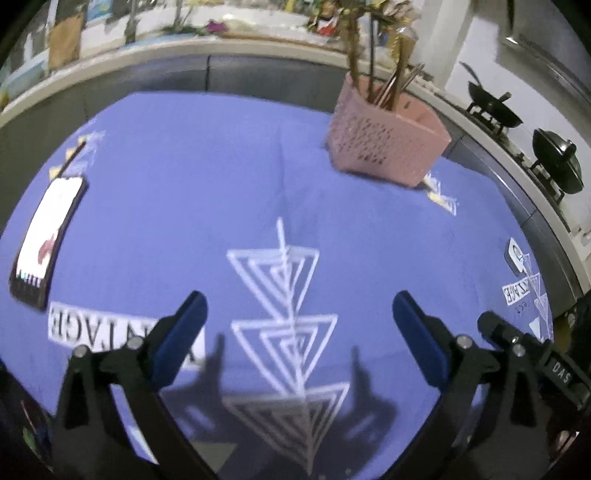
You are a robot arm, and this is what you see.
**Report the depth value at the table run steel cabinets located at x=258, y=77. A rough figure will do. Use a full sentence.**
From the viewpoint of this photo, the table run steel cabinets located at x=258, y=77 are 556 millimetres away.

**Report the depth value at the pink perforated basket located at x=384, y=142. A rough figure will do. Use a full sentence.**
From the viewpoint of this photo, the pink perforated basket located at x=384, y=142 is 264 millimetres away.

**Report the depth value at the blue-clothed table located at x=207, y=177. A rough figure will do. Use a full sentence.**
From the viewpoint of this photo, the blue-clothed table located at x=207, y=177 is 234 millimetres away.

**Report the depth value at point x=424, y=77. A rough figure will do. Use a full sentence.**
From the viewpoint of this photo, point x=424, y=77 is 868 millimetres away.

